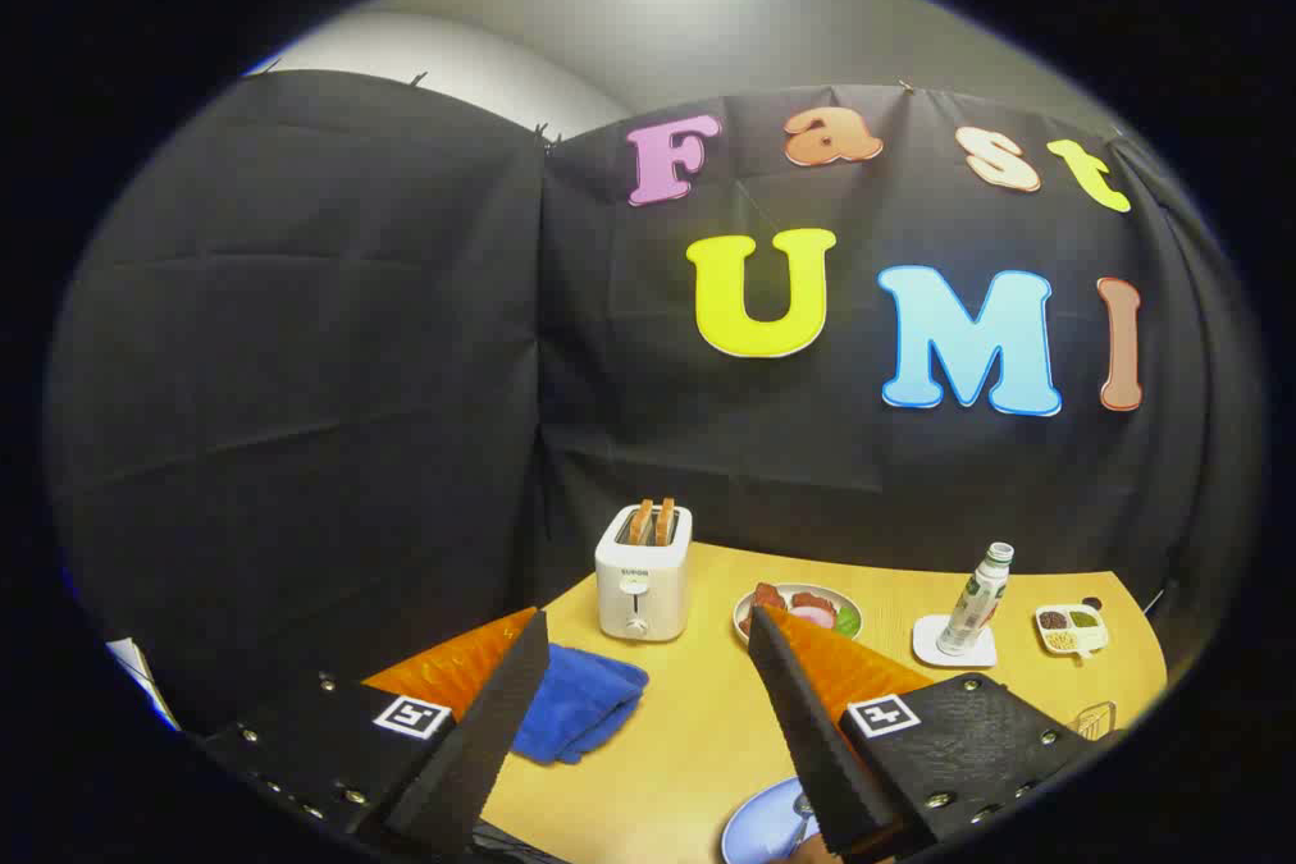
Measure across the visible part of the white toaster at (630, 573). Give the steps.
Real size ≈ 11.3 cm
Edges: (597, 573), (685, 573)
Apparent size = 685 - 597 = 88 px
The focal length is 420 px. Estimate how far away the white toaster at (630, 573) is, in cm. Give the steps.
Depth = focal length · real size / apparent size = 420 · 11.3 / 88 = 53.9 cm
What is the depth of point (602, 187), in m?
0.98
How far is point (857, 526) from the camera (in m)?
0.74
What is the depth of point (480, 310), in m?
0.97
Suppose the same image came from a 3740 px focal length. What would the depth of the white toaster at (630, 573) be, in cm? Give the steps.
Depth = focal length · real size / apparent size = 3740 · 11.3 / 88 = 480.2 cm
